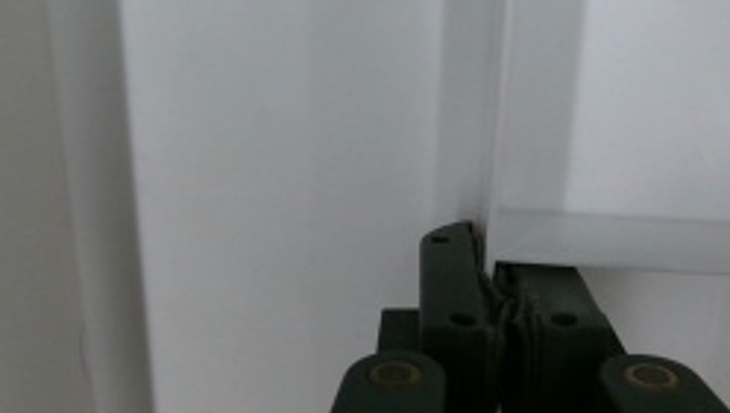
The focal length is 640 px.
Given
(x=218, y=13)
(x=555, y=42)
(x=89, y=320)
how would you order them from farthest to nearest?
1. (x=89, y=320)
2. (x=218, y=13)
3. (x=555, y=42)

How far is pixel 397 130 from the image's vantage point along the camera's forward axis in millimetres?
162

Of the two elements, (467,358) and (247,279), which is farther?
(247,279)

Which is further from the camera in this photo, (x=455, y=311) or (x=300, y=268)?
(x=300, y=268)

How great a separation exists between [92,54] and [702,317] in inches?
6.66

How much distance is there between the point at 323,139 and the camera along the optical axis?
6.56 inches

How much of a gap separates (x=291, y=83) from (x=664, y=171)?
94 millimetres

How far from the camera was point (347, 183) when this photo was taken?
0.551 ft

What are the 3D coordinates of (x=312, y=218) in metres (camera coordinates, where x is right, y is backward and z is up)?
(-0.013, -0.172, -0.003)

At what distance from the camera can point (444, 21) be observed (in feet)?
0.488

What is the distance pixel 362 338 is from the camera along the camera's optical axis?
6.89 inches

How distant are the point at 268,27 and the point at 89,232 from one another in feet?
0.249

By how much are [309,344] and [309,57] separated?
0.254ft

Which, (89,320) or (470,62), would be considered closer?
(470,62)

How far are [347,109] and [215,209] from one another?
0.148 ft

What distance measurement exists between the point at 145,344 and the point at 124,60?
7.9 cm

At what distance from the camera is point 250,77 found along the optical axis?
0.167 metres

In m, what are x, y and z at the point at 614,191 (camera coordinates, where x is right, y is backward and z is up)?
(0.060, -0.148, 0.004)

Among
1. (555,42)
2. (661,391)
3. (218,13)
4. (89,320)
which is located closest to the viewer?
(661,391)

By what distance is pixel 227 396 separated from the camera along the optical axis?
0.187 meters

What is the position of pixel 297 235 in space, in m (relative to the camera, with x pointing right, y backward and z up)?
(-0.018, -0.174, -0.008)

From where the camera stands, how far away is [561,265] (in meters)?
0.099

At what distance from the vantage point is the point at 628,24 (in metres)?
0.135
